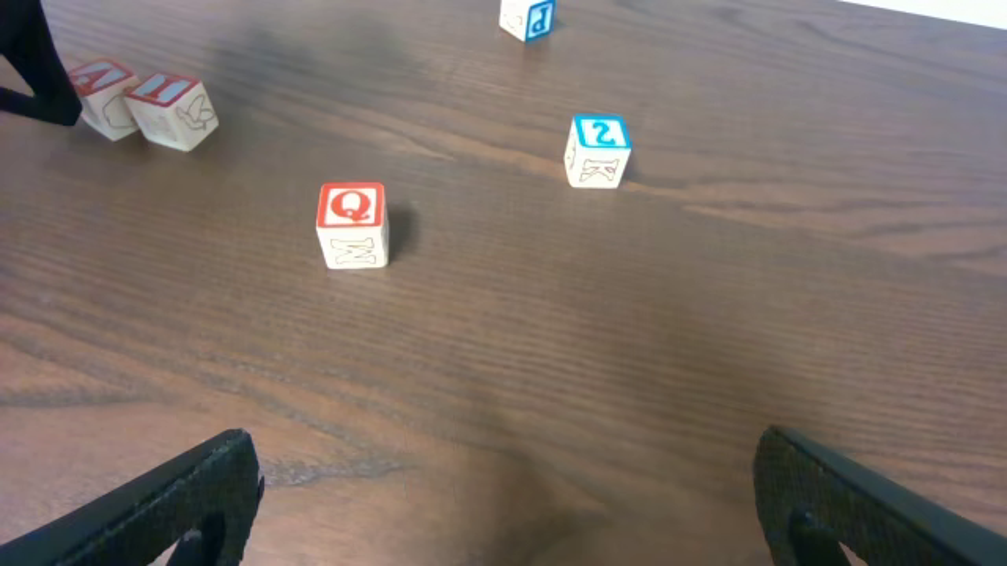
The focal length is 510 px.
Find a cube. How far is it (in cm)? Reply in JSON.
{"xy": [351, 227], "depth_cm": 23.4}
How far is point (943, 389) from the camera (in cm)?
24.3
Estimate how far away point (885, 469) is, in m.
0.217
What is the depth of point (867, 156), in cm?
34.9
